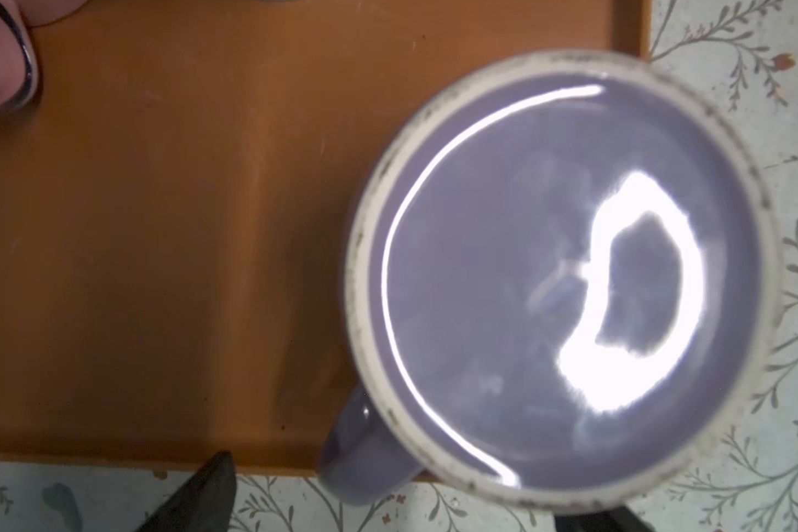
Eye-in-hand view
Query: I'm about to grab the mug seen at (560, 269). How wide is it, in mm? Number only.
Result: 73
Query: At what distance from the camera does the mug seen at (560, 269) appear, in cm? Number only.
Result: 6.3
